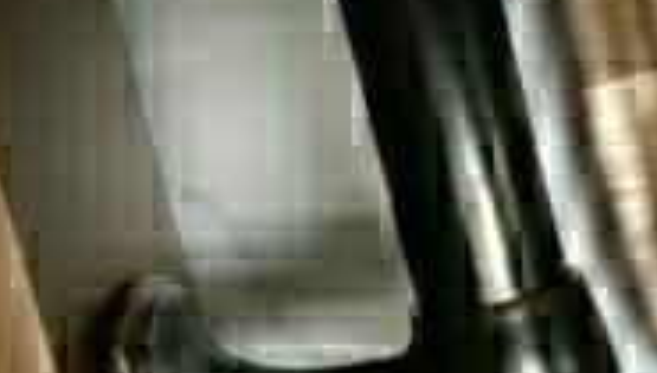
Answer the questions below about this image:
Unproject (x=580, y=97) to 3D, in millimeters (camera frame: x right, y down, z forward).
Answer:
(49, -17, 210)

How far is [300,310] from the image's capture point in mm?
226

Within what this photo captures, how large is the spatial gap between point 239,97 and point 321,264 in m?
0.04

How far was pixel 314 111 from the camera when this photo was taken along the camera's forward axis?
221 millimetres

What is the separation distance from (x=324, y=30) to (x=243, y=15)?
0.02m

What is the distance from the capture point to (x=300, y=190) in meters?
0.22

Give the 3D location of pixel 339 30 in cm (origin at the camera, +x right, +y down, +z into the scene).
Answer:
(0.2, -3.1, 22.0)

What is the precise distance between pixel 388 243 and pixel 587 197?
4.1 centimetres

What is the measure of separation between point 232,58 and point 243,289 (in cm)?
4.7

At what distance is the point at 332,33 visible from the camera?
22.0 centimetres

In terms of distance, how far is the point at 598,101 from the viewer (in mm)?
206

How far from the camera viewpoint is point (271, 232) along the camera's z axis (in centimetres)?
22.4

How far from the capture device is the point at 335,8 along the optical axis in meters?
0.22

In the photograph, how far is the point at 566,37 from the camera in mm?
211

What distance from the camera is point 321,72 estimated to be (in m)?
0.22

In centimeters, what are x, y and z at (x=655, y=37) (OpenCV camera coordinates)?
(6.1, -2.8, 20.5)

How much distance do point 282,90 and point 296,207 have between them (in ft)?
0.08
